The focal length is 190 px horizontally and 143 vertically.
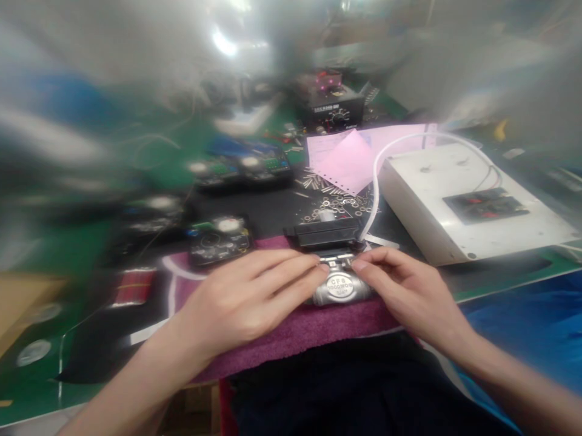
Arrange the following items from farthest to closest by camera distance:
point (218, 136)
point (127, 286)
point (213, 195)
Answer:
1. point (218, 136)
2. point (213, 195)
3. point (127, 286)

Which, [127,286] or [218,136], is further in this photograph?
[218,136]

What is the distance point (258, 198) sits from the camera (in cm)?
35.1

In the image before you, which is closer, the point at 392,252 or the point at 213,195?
the point at 392,252

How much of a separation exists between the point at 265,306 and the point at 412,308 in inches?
4.77

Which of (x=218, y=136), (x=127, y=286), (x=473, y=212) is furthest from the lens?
(x=218, y=136)

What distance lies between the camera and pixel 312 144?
37.6cm

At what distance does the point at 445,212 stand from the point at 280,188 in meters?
0.25

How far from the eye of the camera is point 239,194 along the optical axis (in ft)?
1.19

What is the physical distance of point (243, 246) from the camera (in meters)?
0.24

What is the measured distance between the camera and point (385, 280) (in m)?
0.17

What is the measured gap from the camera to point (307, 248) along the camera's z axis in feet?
0.70

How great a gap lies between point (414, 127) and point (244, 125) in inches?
14.96

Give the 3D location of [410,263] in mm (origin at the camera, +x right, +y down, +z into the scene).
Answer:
(118, 60, 179)

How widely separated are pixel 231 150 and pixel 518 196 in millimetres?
480

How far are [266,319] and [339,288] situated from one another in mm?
84

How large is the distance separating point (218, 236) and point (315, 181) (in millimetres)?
206

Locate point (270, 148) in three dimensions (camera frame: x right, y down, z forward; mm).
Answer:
(-45, -202, 419)

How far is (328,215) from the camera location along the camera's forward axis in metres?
0.23

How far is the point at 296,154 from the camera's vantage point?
0.41 metres

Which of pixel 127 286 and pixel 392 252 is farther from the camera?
pixel 127 286

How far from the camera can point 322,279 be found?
18.1 cm

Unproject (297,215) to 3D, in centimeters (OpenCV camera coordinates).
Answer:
(1.2, -0.6, 32.0)
